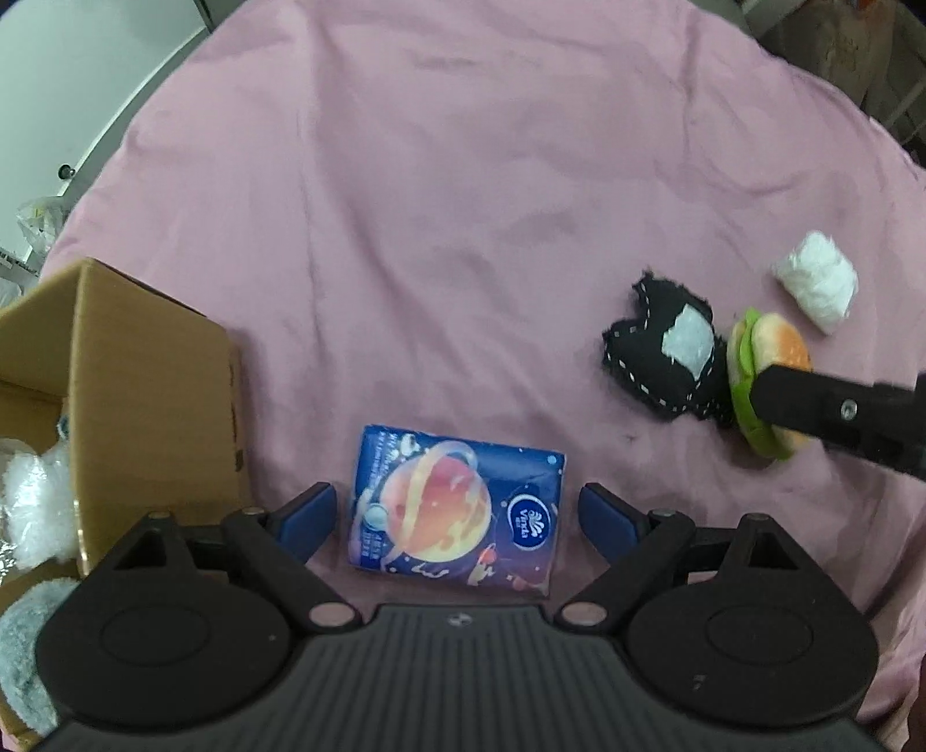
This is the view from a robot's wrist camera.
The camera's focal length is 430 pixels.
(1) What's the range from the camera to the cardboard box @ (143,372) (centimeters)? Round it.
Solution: About 11 centimeters.
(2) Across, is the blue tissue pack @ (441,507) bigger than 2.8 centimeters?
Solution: Yes.
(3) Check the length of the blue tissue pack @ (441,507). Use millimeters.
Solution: I make the blue tissue pack @ (441,507) about 69 millimeters.
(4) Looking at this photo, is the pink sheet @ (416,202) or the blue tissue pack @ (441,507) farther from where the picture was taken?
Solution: The pink sheet lies farther out.
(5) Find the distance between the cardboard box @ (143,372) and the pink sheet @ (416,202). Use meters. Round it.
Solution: approx 0.14 meters
